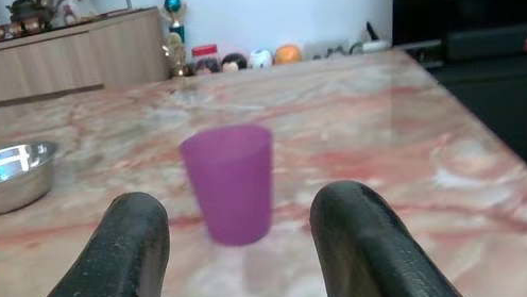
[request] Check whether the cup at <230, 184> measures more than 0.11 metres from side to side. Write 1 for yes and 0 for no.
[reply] 0
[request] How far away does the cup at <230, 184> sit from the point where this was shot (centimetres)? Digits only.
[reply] 31.7
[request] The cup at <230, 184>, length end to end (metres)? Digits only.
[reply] 0.099
